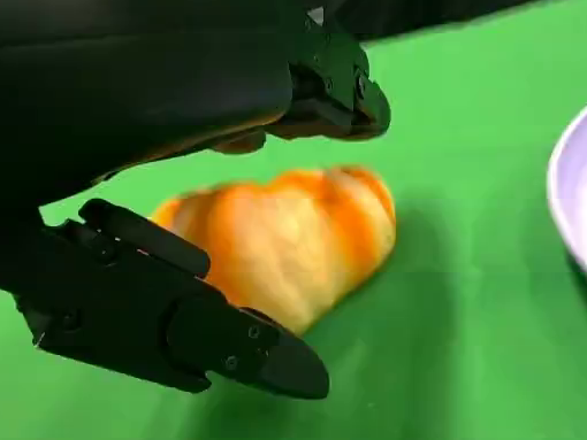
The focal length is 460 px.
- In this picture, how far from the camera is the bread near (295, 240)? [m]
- 0.145 m or so.
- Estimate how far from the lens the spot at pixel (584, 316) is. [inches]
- Roughly 5.2 in from the viewpoint.
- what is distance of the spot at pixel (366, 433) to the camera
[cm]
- It's about 12.5 cm away.
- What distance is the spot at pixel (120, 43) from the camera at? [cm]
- About 6.5 cm from the camera.
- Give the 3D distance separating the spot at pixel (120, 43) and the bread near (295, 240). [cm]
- They're about 9.0 cm apart.
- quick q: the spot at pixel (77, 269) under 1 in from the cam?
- no
